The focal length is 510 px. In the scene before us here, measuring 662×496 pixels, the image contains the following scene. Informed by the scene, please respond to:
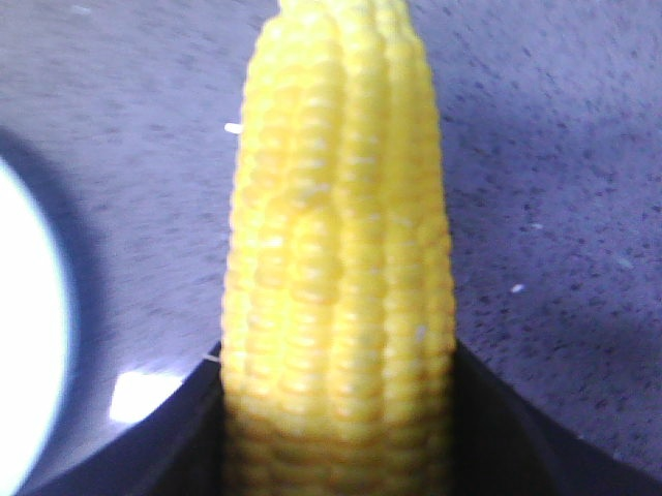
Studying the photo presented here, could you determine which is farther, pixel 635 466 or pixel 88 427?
pixel 88 427

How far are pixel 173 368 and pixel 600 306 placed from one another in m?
0.158

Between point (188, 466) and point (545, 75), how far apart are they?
181mm

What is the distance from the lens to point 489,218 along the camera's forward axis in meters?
0.188

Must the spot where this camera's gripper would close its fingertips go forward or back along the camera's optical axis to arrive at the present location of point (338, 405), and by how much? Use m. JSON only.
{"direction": "back", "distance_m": 0.035}

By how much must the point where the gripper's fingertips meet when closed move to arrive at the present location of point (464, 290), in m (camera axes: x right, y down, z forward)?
(0.047, -0.012, 0.070)

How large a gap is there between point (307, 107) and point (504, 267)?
0.123m

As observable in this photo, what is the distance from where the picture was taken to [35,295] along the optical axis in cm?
19.2

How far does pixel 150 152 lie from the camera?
20.5cm

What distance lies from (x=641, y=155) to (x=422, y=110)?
13.2cm

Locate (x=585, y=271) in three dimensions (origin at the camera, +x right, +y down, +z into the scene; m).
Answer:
(0.092, 0.013, 0.183)

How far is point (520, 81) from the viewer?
192 millimetres

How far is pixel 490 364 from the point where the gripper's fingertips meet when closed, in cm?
8.7

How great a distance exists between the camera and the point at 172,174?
0.203 meters

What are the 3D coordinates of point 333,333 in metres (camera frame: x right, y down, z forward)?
(0.001, 0.016, 0.083)

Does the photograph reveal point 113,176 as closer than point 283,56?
No

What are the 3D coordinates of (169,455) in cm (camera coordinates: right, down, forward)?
(-2.1, 2.9, 6.7)

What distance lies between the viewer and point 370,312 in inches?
3.31

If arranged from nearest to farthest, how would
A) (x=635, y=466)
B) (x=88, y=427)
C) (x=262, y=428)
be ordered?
(x=262, y=428)
(x=635, y=466)
(x=88, y=427)

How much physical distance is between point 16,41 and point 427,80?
0.653 feet

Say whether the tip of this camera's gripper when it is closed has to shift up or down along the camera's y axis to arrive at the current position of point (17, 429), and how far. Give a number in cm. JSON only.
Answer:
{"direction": "down", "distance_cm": 3.8}

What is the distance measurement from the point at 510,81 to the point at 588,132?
0.111 ft

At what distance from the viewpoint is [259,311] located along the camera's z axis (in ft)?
0.289

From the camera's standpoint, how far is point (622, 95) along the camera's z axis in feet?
0.614

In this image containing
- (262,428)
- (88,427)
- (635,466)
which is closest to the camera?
(262,428)

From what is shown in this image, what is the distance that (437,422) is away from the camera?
0.078 metres

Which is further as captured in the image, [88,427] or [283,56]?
[88,427]
